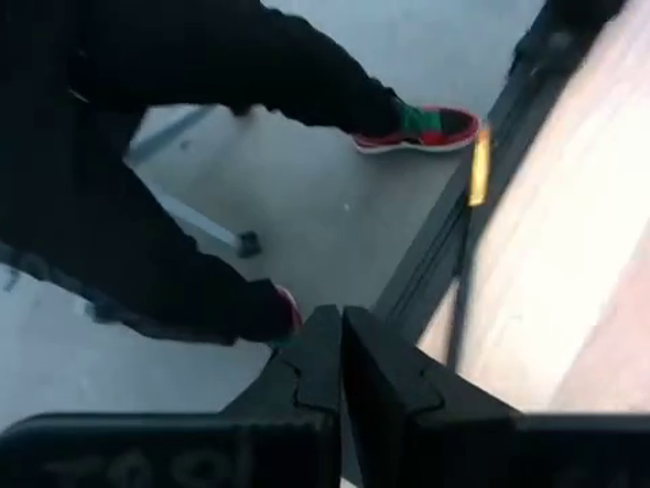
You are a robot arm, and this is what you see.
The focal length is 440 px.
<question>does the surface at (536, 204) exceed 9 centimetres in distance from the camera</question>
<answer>yep</answer>
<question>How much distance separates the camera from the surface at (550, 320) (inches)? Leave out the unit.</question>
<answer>6.3</answer>
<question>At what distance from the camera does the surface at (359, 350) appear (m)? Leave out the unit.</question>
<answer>0.084</answer>
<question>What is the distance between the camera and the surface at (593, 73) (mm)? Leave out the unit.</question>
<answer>181</answer>
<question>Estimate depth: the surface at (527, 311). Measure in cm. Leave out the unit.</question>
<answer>16.3</answer>
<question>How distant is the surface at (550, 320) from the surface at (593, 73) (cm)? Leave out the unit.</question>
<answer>10.0</answer>
